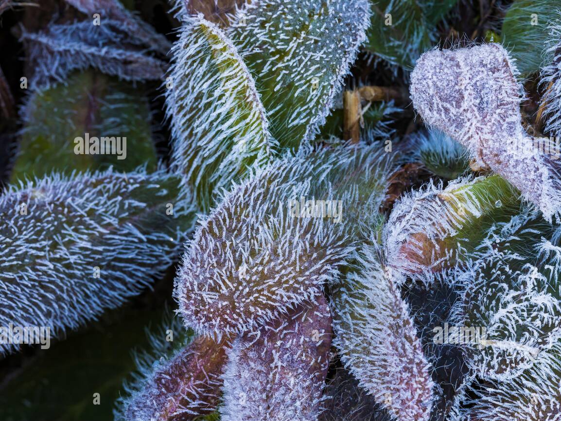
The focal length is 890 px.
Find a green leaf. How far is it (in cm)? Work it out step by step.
Position in the image: (214, 113)
Endpoints: (201, 16), (214, 204)
Size in the image = √((214 − 201)² + (204 − 16)²) = 188 px
Physical size ≈ 2.5 cm
Depth = focal length × physical size ÷ size in the image = 890 × 2.5 ÷ 188 = 11.8 cm
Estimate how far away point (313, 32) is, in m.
0.116
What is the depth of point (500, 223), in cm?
11.4
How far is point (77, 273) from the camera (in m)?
0.128
